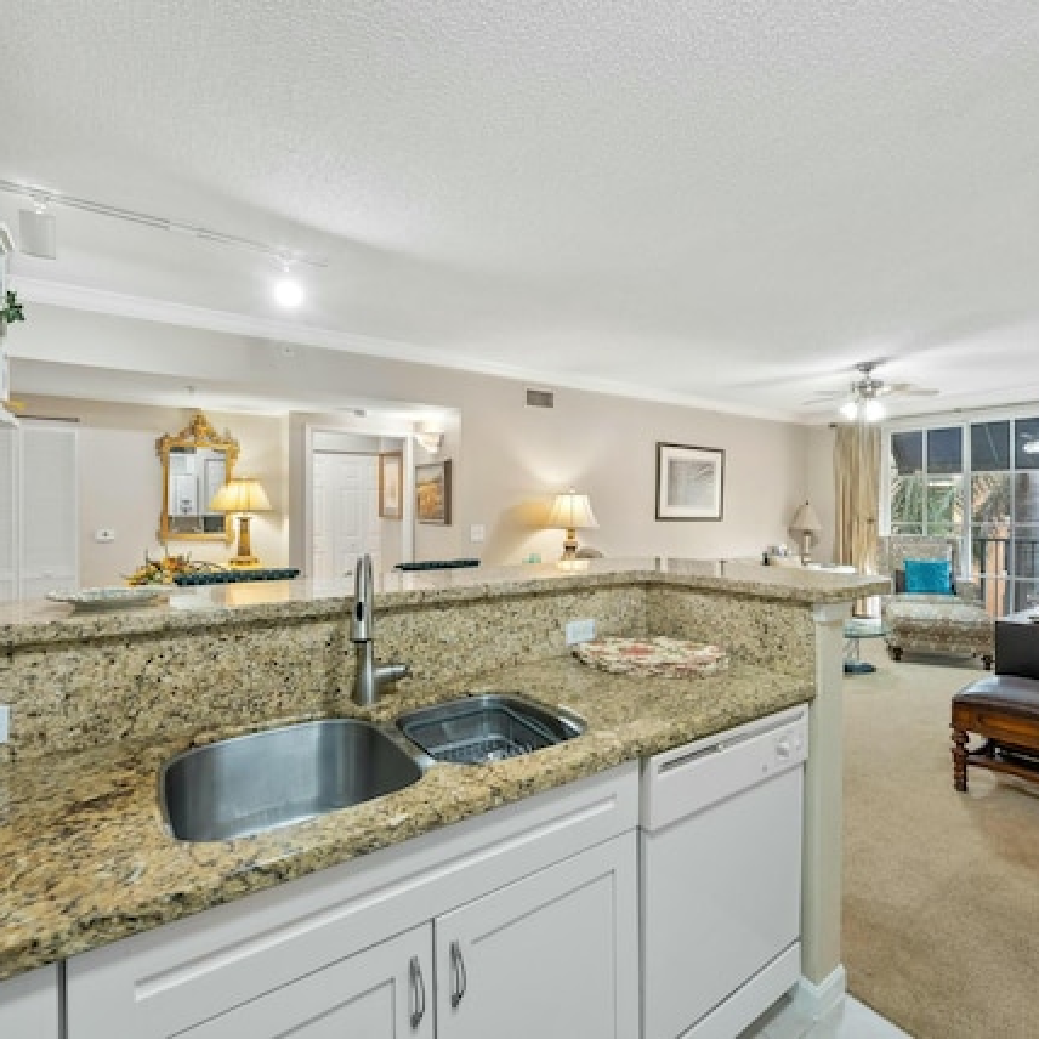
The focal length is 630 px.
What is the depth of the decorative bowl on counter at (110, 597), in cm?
134.6
